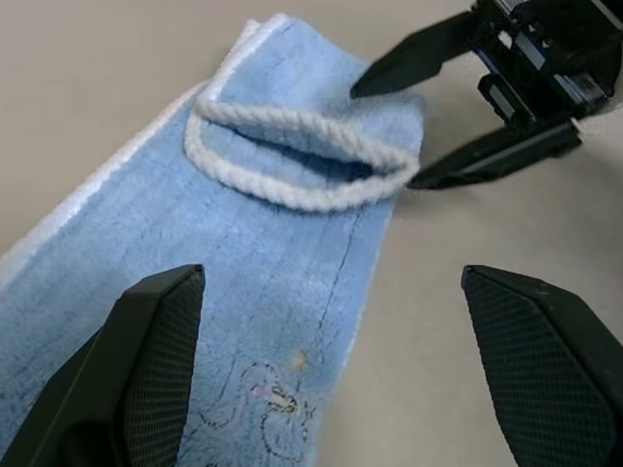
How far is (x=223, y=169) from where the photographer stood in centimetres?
21.9

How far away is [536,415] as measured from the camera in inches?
3.03

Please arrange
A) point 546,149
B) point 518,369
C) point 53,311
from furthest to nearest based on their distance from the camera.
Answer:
point 546,149
point 53,311
point 518,369

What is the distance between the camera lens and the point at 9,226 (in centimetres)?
17.5

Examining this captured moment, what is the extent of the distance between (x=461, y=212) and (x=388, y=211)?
0.154 ft

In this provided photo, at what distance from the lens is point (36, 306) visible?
154 millimetres

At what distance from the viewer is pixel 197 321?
3.89 inches

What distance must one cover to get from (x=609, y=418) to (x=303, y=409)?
4.48 inches

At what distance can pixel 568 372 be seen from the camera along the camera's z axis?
70 millimetres

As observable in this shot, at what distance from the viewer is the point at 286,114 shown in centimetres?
23.0

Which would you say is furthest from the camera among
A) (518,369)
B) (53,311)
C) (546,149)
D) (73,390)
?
(546,149)

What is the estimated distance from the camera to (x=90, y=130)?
229mm

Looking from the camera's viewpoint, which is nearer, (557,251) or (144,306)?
(144,306)

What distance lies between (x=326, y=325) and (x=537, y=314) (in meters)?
0.117

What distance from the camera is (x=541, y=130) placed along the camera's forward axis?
0.712 ft

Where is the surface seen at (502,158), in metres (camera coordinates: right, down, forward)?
(0.081, -0.032, 0.217)

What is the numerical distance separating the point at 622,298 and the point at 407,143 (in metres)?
0.136

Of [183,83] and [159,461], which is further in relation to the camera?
[183,83]

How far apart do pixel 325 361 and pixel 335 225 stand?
6.9 centimetres

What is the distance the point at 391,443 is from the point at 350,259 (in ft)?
0.252

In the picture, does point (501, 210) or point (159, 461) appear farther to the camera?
point (501, 210)

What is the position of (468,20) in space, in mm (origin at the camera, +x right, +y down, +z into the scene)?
(76, -103, 246)

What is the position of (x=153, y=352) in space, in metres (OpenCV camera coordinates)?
(-0.023, 0.017, 0.070)
